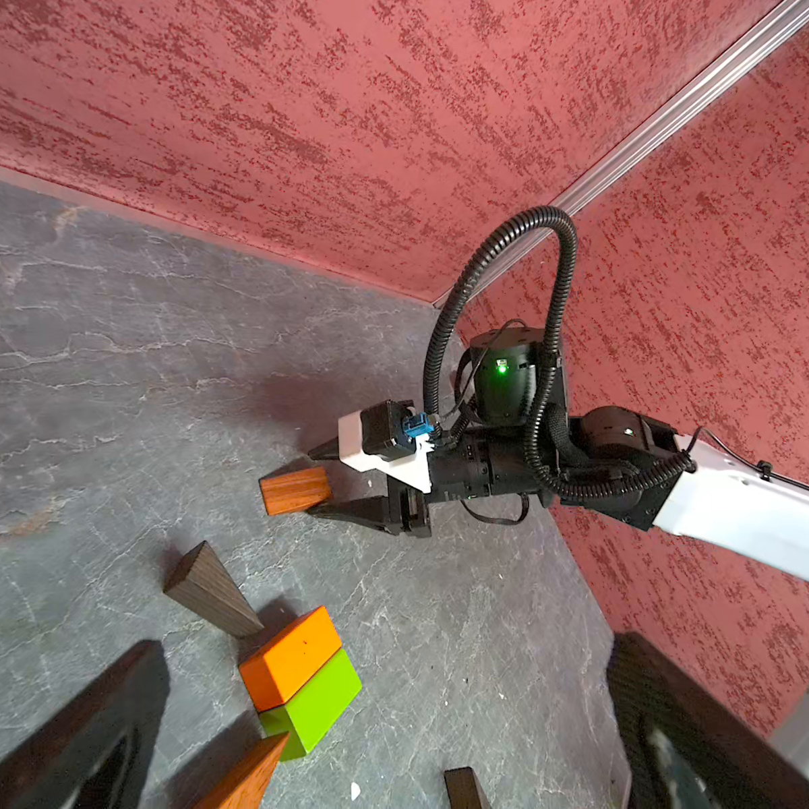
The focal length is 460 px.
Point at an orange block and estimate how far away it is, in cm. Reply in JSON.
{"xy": [296, 652], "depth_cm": 29.6}
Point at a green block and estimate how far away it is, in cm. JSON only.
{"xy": [306, 717], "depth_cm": 28.0}
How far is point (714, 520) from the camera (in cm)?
33.1
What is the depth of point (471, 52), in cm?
46.2
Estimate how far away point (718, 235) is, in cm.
71.5
